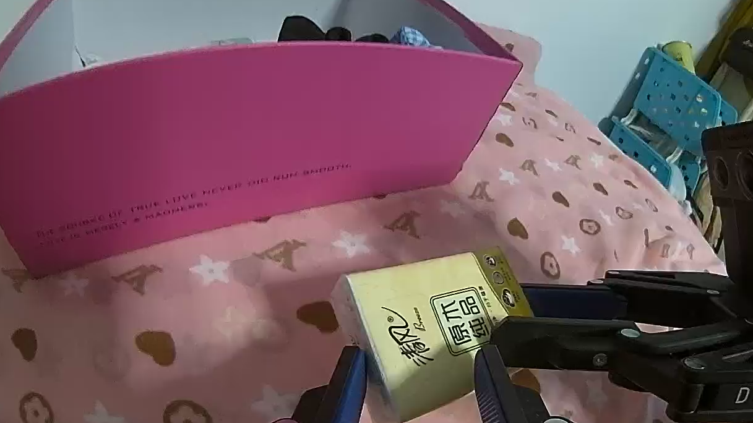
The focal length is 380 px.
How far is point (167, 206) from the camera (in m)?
0.152
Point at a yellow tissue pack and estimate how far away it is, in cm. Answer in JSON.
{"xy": [429, 328], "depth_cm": 12.8}
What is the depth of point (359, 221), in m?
0.224
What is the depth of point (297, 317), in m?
0.173
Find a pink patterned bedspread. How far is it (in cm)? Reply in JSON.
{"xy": [185, 318], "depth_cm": 15.0}
